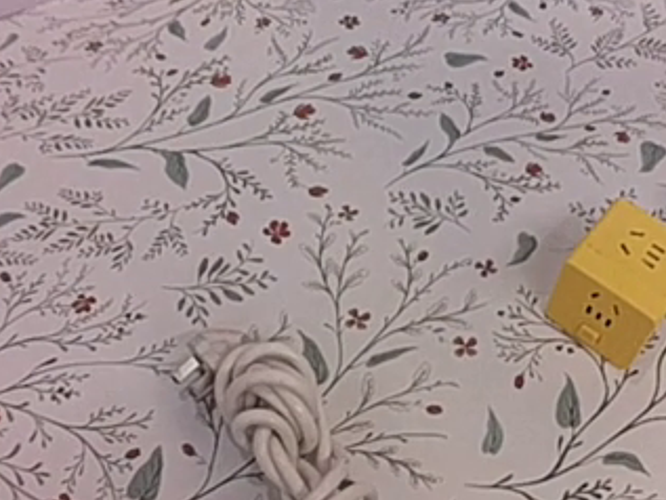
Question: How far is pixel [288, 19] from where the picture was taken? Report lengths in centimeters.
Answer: 56.4 centimeters

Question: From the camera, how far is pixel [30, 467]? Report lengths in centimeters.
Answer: 36.2 centimeters

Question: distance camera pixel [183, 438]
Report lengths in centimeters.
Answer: 36.9 centimeters

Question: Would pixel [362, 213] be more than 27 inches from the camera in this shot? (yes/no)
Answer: No

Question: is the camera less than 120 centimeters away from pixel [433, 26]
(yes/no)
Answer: Yes

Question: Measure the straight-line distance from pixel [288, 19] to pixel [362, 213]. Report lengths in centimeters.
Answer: 20.8 centimeters

